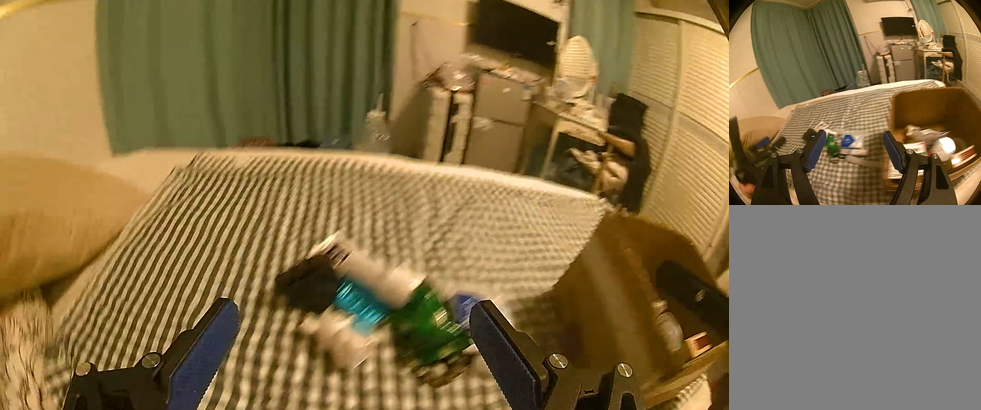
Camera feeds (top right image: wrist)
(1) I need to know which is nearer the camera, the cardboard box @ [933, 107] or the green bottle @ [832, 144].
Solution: the cardboard box
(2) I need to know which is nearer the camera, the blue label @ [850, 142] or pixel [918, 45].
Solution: the blue label @ [850, 142]
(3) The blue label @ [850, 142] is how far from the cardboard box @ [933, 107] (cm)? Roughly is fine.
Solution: 31 cm
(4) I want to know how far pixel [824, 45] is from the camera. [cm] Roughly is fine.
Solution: 188 cm
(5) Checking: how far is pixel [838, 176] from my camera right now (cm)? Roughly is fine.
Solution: 25 cm
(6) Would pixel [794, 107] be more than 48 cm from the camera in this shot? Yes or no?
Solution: yes
